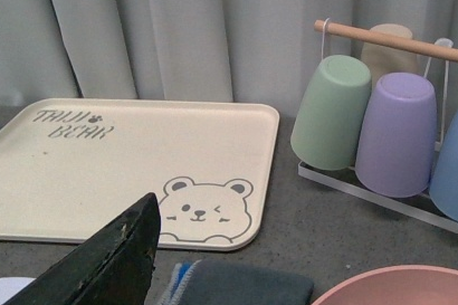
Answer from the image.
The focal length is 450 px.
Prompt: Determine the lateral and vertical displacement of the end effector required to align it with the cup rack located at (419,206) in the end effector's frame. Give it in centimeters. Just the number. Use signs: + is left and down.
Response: (-12, 26)

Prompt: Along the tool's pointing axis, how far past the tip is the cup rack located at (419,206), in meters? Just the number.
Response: 0.28

